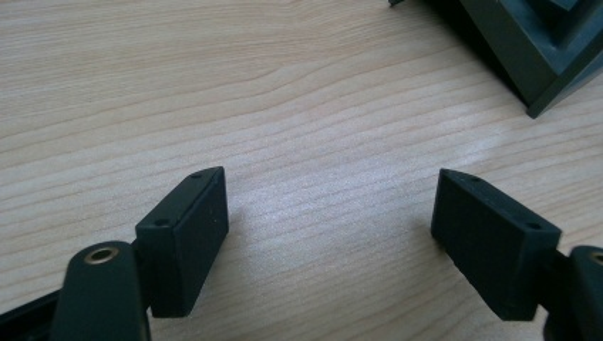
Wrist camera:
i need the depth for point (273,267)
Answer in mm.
About 103 mm
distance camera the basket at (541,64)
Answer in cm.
About 12.2 cm
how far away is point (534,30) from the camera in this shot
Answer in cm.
About 12.2 cm
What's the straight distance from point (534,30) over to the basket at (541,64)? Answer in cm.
About 1.4 cm
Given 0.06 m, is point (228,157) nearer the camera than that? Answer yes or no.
No
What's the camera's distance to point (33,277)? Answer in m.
About 0.100 m
